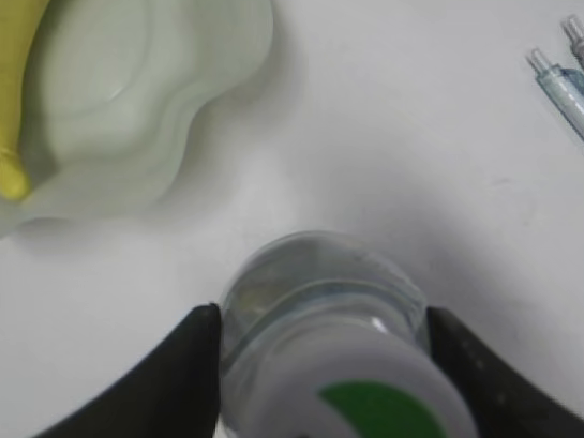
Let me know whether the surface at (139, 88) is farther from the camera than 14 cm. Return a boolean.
True
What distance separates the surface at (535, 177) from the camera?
23.5 cm.
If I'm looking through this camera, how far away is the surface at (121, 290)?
24.6 cm.
